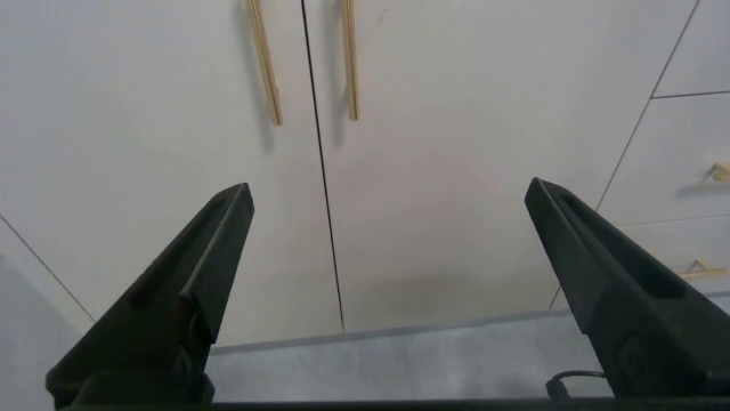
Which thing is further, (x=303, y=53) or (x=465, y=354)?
(x=465, y=354)

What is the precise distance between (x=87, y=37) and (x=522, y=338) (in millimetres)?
875

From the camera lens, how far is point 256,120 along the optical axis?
0.364 meters

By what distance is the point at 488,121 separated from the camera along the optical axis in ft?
1.322

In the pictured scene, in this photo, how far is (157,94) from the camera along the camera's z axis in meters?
0.334

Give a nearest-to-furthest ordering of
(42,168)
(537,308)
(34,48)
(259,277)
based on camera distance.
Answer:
(34,48) → (42,168) → (259,277) → (537,308)

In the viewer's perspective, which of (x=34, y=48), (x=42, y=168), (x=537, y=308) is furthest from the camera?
(x=537, y=308)

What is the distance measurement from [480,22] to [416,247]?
302 mm

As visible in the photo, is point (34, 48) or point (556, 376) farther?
point (556, 376)

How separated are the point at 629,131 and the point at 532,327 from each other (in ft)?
1.736

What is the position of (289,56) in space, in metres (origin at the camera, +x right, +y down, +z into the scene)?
(-0.066, -0.135, 0.327)

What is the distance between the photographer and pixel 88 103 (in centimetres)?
33.2

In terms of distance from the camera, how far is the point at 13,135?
343 millimetres

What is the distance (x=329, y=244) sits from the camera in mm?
504

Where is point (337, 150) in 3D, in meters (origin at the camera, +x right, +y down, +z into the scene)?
(-0.029, -0.064, 0.401)

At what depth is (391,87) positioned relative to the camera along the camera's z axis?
0.360m

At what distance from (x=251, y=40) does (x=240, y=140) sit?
0.335 feet

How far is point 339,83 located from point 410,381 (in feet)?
2.067

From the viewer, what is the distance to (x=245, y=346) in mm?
796

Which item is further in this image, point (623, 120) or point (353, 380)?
point (353, 380)

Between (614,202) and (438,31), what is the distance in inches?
15.05

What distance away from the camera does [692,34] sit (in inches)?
14.45

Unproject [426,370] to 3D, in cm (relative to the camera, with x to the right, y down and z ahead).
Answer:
(12.9, 33.4, 77.1)
